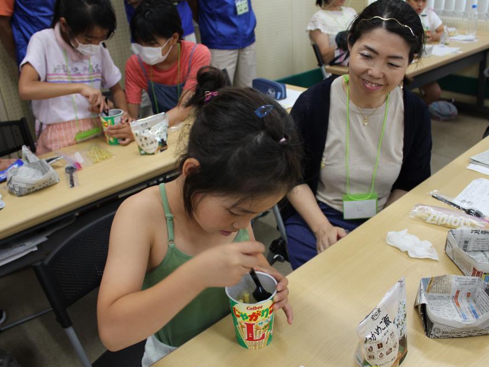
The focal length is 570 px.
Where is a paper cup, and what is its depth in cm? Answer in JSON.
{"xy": [252, 312], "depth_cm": 101.9}
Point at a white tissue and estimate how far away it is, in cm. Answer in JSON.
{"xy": [412, 245], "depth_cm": 131.7}
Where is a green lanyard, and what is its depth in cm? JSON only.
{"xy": [348, 142], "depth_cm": 167.5}
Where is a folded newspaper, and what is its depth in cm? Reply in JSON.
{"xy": [456, 307], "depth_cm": 114.9}
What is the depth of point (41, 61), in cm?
204.7
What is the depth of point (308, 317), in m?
1.14
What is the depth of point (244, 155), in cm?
103.5
